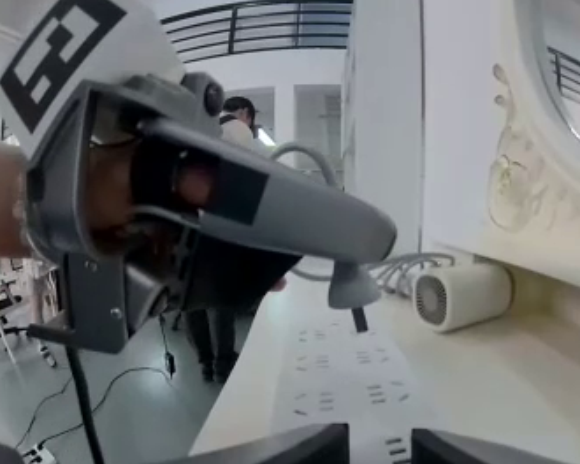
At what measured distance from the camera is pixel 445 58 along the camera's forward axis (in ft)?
2.19

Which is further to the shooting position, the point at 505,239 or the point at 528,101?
the point at 505,239

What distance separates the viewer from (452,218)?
2.080 ft

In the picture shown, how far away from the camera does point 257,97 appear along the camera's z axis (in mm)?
3371

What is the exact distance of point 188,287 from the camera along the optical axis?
133mm

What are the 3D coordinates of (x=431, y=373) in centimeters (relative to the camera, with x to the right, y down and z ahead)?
(11.0, 11.4, 17.1)

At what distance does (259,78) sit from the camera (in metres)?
3.18

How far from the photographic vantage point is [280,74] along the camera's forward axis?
3144 mm

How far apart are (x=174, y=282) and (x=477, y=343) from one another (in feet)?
0.85

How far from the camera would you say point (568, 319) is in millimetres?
198

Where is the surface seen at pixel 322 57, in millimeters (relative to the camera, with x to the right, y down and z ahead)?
(264, -2113, 3076)

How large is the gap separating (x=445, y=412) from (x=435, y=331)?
4.95 inches

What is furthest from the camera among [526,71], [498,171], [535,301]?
[498,171]

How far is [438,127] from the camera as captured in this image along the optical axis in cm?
75.1

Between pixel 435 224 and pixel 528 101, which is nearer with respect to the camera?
pixel 528 101

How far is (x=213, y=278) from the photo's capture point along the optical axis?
13.2cm

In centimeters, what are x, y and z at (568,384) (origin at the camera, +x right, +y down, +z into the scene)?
(21.3, 11.3, 10.7)

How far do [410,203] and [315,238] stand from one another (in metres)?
0.95

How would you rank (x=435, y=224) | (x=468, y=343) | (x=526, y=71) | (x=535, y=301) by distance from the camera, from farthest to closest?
(x=435, y=224), (x=526, y=71), (x=535, y=301), (x=468, y=343)

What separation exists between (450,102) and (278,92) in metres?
2.85

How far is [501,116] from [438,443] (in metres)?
0.53

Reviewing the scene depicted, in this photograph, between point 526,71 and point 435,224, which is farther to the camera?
point 435,224

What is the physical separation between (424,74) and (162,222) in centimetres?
111.3
